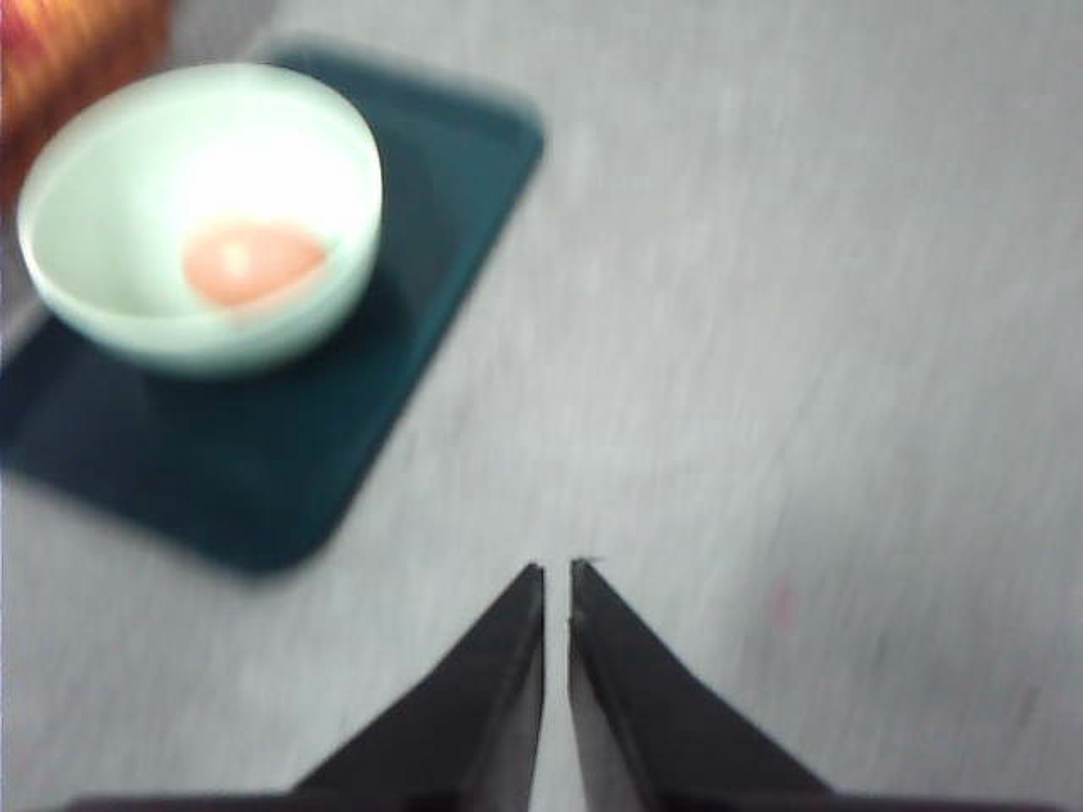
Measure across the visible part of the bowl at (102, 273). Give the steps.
Actual span ≈ 13.3 cm
Edge pixels: (16, 219), (381, 219)
Span in pixels = 381 - 16 = 365 px
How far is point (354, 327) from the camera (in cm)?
34.4
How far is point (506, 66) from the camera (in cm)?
44.4
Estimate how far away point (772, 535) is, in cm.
30.5
